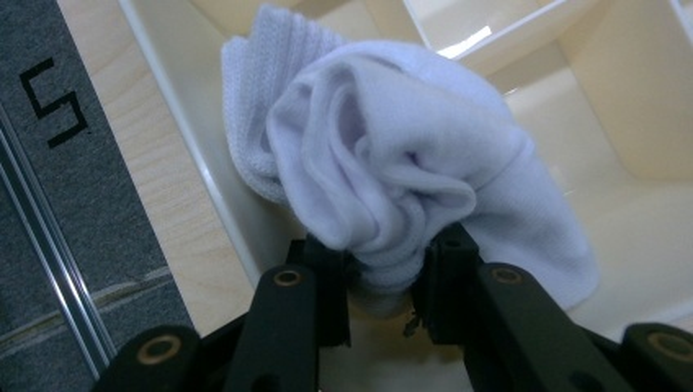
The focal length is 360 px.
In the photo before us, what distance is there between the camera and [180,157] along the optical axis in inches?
6.30

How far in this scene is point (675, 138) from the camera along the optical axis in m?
0.104

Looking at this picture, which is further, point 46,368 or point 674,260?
point 46,368

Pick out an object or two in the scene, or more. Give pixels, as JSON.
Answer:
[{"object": "bunched white sock", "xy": [393, 172]}]

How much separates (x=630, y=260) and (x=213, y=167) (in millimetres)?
153

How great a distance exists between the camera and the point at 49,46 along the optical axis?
2.721 feet

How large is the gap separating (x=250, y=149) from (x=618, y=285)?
0.478ft

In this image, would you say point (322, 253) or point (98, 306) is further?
point (98, 306)

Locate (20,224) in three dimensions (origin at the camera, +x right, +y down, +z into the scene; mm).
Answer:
(-798, 69, 861)

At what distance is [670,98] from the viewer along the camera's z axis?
0.099 m

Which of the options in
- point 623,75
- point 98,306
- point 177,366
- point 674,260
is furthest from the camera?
point 98,306

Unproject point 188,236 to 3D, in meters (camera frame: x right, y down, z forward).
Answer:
(-0.071, 0.018, 0.160)

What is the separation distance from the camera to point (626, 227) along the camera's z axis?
0.443 ft

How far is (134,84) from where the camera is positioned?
0.529ft

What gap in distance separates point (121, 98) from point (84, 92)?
860mm

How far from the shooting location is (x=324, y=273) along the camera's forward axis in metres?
0.075

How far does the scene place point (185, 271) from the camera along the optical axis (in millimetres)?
160

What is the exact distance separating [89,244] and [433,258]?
1000mm
